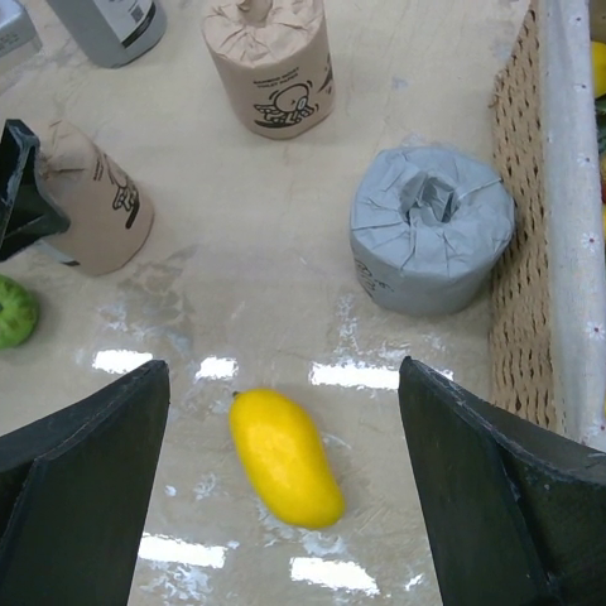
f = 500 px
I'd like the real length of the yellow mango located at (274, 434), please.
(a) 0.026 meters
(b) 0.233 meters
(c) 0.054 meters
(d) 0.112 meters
(d)
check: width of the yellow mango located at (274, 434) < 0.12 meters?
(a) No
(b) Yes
(b)
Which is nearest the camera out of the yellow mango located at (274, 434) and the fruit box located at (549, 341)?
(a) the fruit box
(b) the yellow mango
(a)
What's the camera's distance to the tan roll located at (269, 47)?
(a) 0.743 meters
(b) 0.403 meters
(b)
